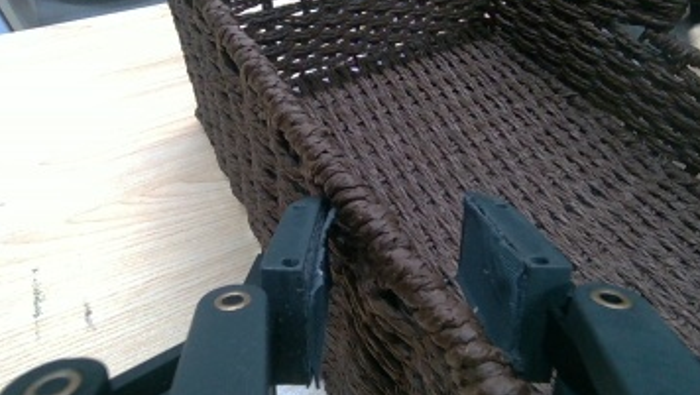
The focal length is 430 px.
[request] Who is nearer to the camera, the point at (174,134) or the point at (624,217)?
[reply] the point at (624,217)
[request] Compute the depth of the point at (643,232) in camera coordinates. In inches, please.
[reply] roughly 9.1 inches
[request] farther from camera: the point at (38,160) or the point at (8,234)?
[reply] the point at (38,160)
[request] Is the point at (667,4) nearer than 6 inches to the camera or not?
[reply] nope
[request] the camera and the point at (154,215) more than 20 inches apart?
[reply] nope
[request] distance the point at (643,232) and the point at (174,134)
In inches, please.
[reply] roughly 11.4 inches
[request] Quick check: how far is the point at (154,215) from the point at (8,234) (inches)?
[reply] roughly 2.9 inches
